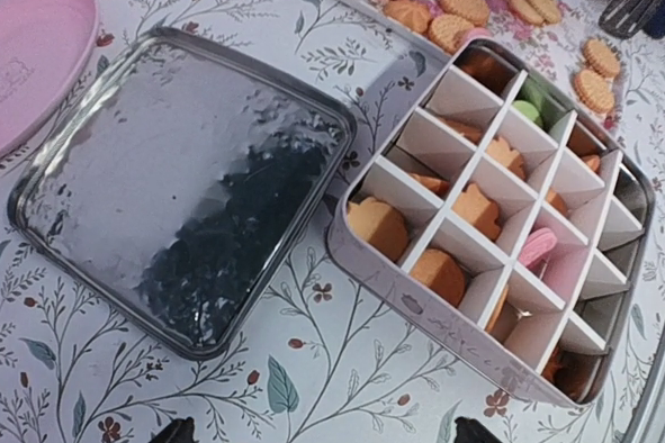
From the gripper, is the pink plate at column 30, row 44 toward the right or left edge of the image?

Left

Suppose the gripper extends 6.5 cm forward. Do the fingertips end up beyond the point level with the pink cookie at column 541, row 242?

No

With the lid at column 176, row 190 as the goal, is the required motion of the pink plate at column 30, row 44 to the left or to the right in the image?

Right

